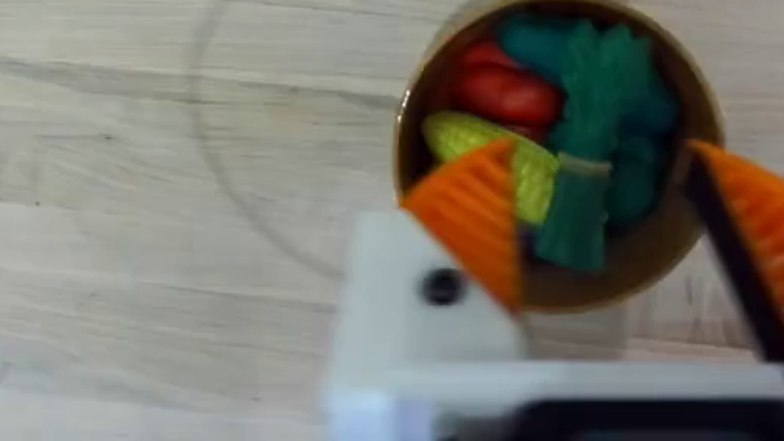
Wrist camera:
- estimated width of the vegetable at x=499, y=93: 25 mm.
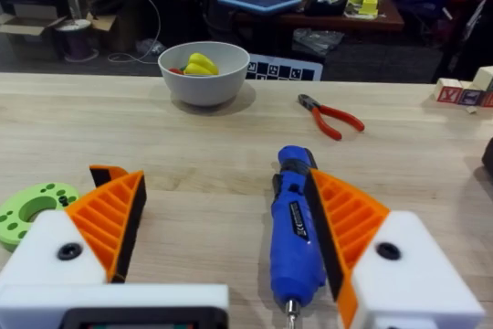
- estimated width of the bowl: 130 mm.
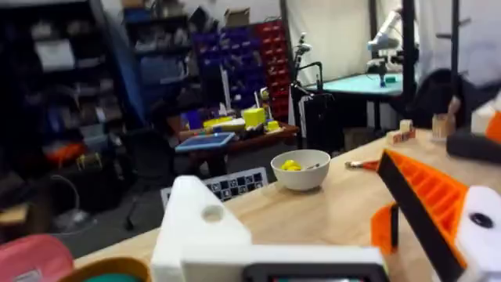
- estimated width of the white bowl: 129 mm.
